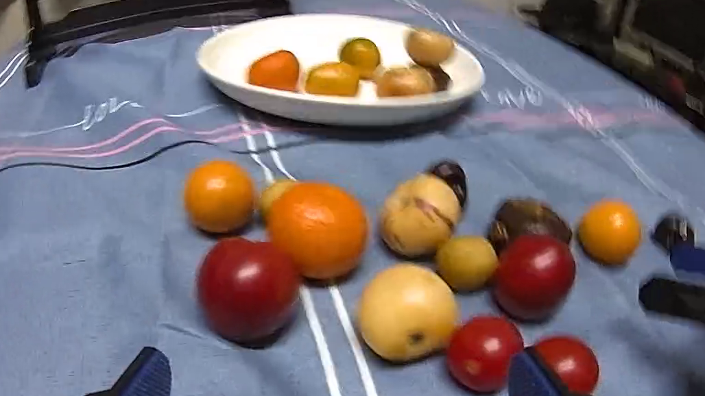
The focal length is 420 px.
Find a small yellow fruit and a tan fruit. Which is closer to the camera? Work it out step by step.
Small yellow fruit: pixel (465, 263), depth ≈ 18.8 cm
Tan fruit: pixel (407, 316), depth ≈ 15.2 cm
Compare the depths: 15.2 < 18.8
Closer to the camera: tan fruit
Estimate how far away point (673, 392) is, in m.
0.142
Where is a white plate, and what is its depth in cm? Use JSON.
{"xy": [312, 38], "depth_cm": 43.5}
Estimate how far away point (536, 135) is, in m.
0.318
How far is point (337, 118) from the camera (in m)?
0.280
